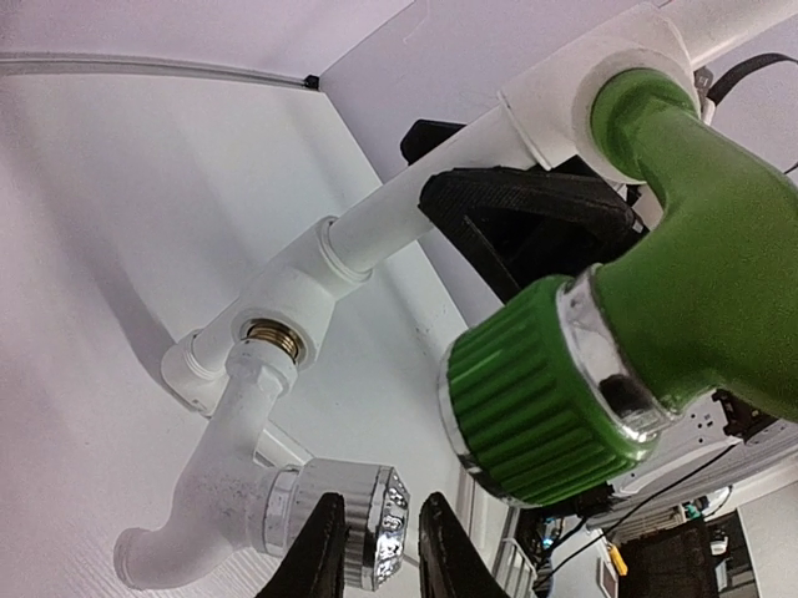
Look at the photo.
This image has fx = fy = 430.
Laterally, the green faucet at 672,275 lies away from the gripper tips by 38 mm right.
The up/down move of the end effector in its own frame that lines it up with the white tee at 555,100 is 90 mm up.
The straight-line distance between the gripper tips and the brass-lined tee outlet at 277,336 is 82 mm.
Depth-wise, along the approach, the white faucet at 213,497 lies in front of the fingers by 8 mm.
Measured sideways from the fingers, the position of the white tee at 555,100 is 48 mm right.
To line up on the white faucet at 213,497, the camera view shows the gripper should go down.
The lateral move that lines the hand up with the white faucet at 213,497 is 51 mm left.
